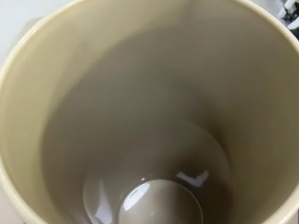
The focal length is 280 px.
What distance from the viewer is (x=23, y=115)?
91mm

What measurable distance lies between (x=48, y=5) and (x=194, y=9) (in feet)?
6.301

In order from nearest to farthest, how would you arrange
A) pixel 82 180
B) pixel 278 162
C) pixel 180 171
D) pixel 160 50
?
pixel 278 162
pixel 160 50
pixel 82 180
pixel 180 171

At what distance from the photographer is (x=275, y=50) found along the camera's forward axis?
3.55 inches

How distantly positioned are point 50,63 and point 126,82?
40mm

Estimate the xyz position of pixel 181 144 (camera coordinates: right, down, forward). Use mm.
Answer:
(18, 18, 161)

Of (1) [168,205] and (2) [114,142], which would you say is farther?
(1) [168,205]

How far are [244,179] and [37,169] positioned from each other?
9.3 cm

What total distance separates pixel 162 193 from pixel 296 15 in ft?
8.298

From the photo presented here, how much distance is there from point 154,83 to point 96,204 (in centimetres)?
7.5

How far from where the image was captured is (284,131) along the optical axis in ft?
0.301

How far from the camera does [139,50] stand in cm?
12.0

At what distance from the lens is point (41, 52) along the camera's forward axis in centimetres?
9.4

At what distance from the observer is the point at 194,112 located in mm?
144

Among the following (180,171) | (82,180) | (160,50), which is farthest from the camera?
(180,171)

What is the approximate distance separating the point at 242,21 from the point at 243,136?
54mm

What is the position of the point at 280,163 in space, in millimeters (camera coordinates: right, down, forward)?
(46, 18, 92)

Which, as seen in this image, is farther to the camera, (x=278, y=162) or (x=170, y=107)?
(x=170, y=107)

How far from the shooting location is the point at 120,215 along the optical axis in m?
0.166

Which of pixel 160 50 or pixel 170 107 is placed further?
pixel 170 107

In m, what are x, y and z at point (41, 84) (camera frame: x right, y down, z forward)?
(-0.039, -0.010, 0.099)

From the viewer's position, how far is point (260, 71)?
3.96 inches

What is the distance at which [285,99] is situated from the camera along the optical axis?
9.0 cm
